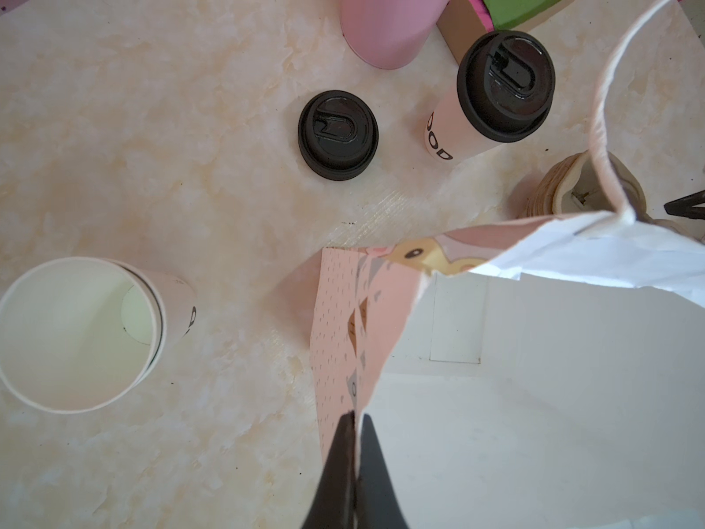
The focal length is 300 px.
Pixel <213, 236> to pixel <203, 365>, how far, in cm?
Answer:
~12.6 cm
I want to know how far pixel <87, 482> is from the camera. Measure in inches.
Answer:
It's 11.5 in away.
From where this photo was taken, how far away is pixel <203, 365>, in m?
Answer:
Maybe 0.312 m.
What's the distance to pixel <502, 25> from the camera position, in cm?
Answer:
Roughly 32.7 cm.
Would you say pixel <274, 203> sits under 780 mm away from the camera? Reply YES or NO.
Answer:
YES
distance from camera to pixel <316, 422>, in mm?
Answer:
332 mm.
